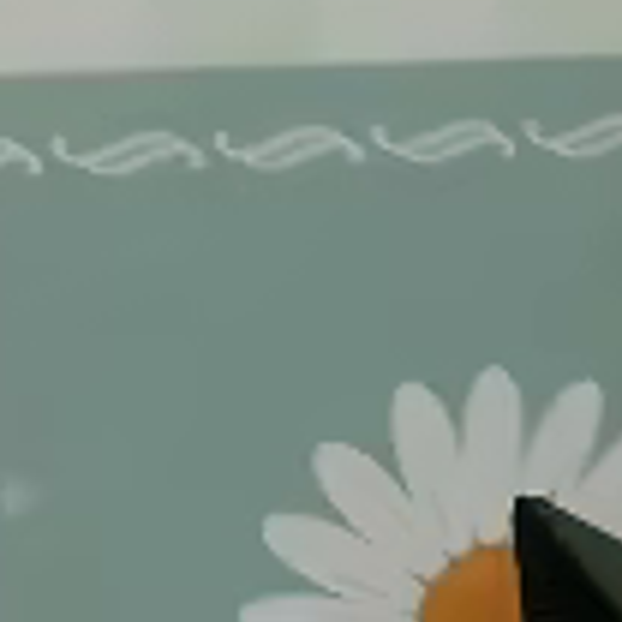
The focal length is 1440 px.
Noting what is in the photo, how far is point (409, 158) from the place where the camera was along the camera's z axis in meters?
0.321

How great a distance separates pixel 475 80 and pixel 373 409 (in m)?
0.077

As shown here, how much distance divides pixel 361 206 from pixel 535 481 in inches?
2.93

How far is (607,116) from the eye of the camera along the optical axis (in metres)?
0.328

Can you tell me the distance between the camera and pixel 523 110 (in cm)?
32.5

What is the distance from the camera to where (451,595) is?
327 mm

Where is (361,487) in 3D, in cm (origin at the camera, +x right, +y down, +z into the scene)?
(1.1, 4.0, 32.3)

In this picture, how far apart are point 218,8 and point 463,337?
0.299 ft

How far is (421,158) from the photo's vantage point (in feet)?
1.055

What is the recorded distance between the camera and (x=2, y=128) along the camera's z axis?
1.004ft

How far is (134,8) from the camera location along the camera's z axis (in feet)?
1.013

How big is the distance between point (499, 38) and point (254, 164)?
62 millimetres

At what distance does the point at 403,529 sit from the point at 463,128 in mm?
91

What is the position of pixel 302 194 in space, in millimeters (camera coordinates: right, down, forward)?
(-2, -26, 318)

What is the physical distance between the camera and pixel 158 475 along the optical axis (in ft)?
1.035

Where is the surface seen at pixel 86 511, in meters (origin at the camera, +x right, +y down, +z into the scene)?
(-0.049, 0.044, 0.313)

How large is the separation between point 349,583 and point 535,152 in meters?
0.105

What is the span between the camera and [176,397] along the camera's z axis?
0.316 metres
